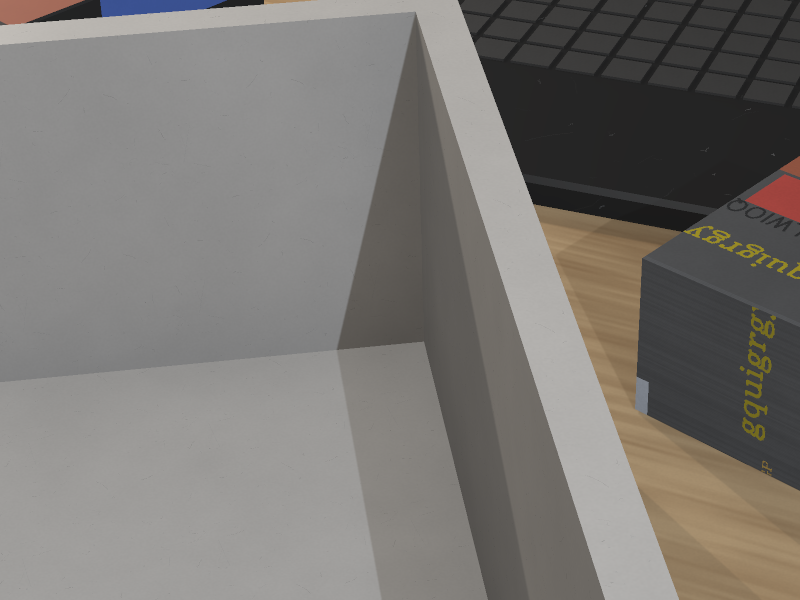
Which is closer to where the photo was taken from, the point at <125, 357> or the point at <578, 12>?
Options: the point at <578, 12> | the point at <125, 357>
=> the point at <125, 357>
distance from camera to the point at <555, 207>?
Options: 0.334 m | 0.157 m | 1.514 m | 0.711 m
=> 0.711 m
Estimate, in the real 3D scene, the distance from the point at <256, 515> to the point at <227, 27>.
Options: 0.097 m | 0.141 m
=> 0.141 m
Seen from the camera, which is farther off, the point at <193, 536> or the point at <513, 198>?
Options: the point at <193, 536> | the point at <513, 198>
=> the point at <193, 536>
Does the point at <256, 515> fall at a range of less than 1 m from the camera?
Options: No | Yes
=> Yes
